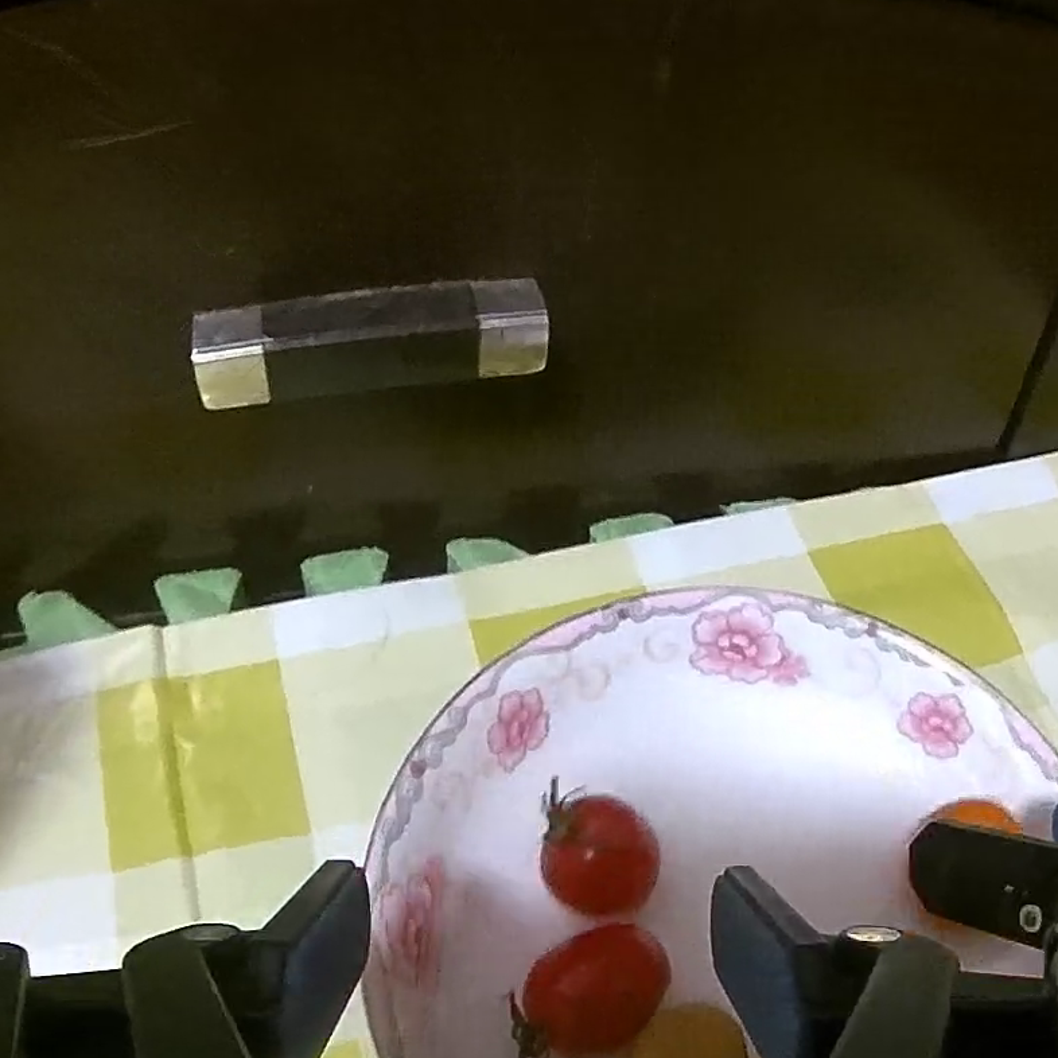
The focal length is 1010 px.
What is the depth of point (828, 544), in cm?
32.0
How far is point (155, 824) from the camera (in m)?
0.249
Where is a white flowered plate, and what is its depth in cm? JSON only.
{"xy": [792, 739], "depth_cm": 26.6}
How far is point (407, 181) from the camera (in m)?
0.223
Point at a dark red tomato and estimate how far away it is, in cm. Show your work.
Pixel: (598, 988)
Edges: (509, 1000), (668, 981)
Size in the image = √((668 − 509)² + (1000 − 981)²) = 160 px
True size ≈ 3.5 cm
Depth = focal length × true size ÷ size in the image = 1010 × 3.5 ÷ 160 = 22.1 cm
